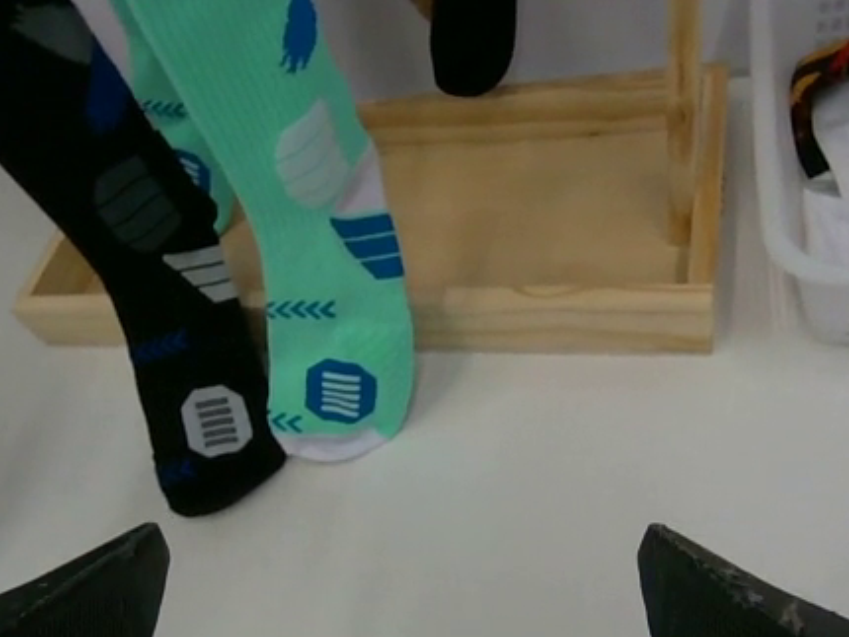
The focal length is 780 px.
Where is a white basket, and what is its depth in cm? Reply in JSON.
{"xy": [810, 0], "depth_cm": 57.2}
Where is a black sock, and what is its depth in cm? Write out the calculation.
Position in the image: (472, 0)
Edges: (431, 26), (514, 26)
Apparent size = 514 - 431 = 83 px
Physical size ≈ 6.7 cm
Depth = focal length · physical size / apparent size = 780 · 6.7 / 83 = 63.0 cm
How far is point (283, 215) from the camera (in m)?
0.417
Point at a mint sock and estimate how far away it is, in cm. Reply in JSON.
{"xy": [228, 24], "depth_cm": 33.4}
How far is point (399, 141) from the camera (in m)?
0.691
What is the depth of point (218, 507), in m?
0.534
